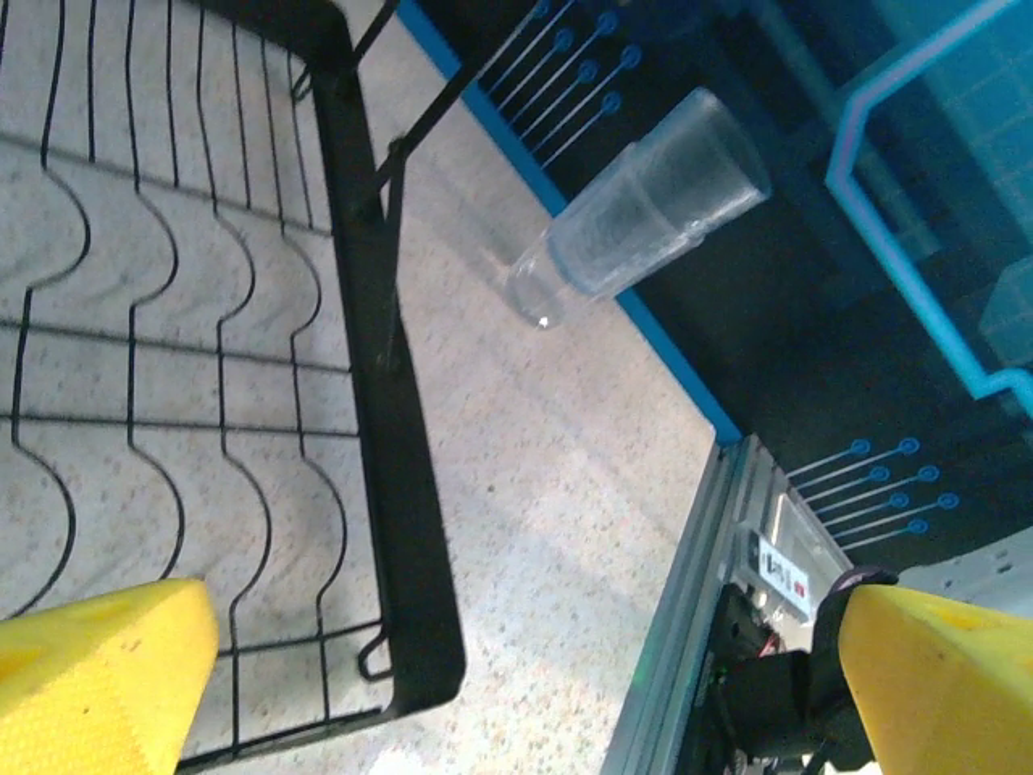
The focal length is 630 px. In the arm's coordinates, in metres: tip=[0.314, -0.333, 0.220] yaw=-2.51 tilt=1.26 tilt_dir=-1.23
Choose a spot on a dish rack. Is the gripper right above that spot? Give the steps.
Dish rack: at (202, 428)
Going straight down, the gripper lands at: (129, 762)
Error right in the image ≈ -0.018 m (measured parallel to the ground, though from here the point appears right of the landing spot)
Error up in the image ≈ 0.130 m
Image right, in the arm's axes = (cos(yaw), sin(yaw)) = (cos(-2.51), sin(-2.51)) = (-0.807, -0.590)
Image up, in the arm's axes = (-sin(yaw), cos(yaw)) = (0.590, -0.807)
Move = error right · image right + error up · image up = -0.018 · (-0.807, -0.590) + 0.130 · (0.590, -0.807) = (0.091, -0.094) m
New position = tip + move = (0.314, -0.333) + (0.091, -0.094) = (0.405, -0.427) m
Length of the move = √(0.091² + (-0.094)²) = 0.131 m
Lined up (within 0.02 m)? 0.131 ≥ 0.02, so no
